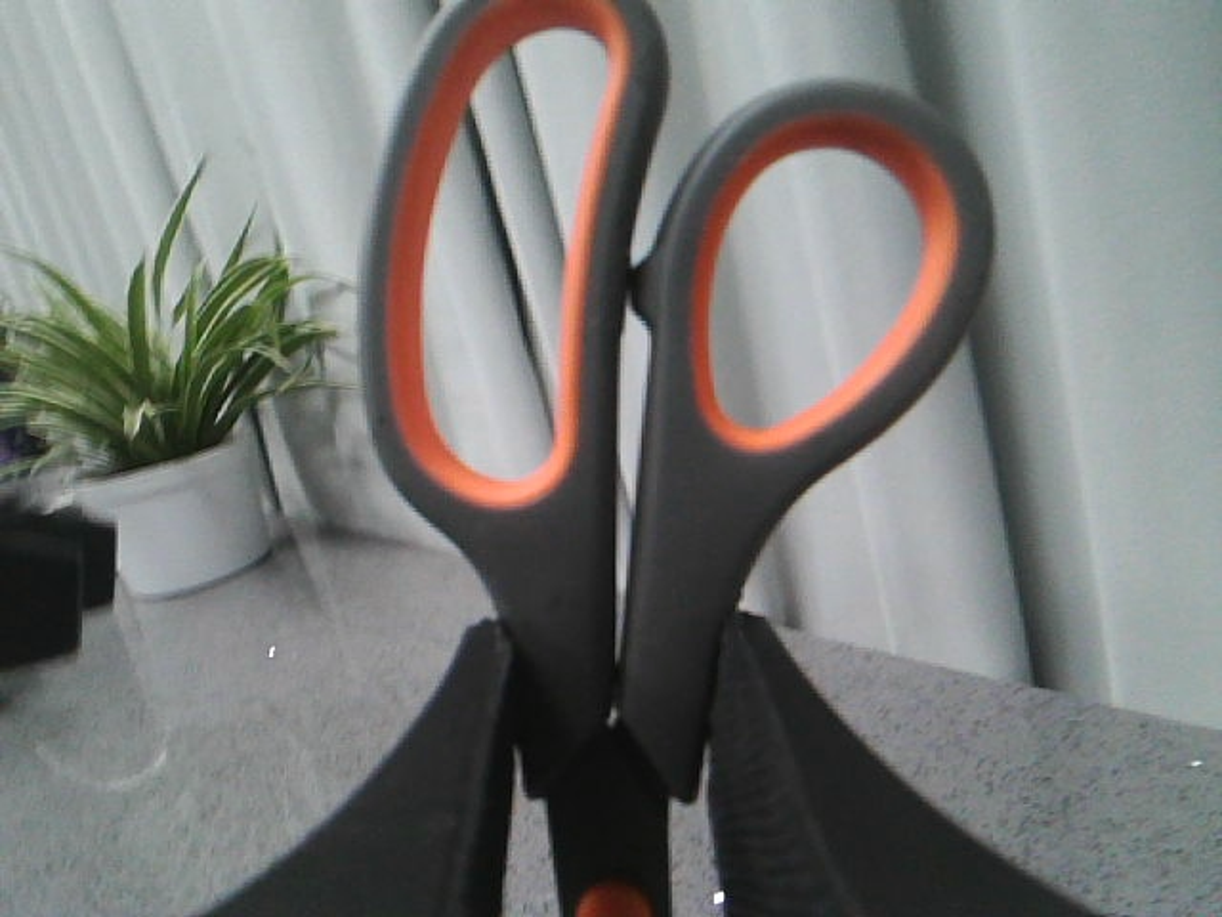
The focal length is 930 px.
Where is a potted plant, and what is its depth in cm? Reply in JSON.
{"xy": [138, 392], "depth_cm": 89.3}
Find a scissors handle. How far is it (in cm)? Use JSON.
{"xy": [537, 533], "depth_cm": 11.2}
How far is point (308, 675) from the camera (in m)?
0.681
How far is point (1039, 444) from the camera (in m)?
0.462
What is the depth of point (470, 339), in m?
0.703
